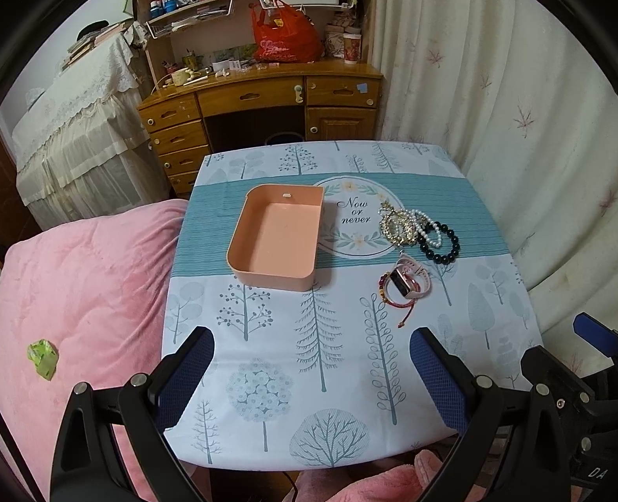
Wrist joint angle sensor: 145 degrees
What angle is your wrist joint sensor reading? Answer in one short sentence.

My wrist joint sensor reads 145 degrees.

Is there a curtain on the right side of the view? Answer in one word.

Yes

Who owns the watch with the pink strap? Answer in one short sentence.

I can't tell from the photo who owns the watch.

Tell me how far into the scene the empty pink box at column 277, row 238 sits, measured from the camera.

40.8 cm.

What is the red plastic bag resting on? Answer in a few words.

On the wooden desk.

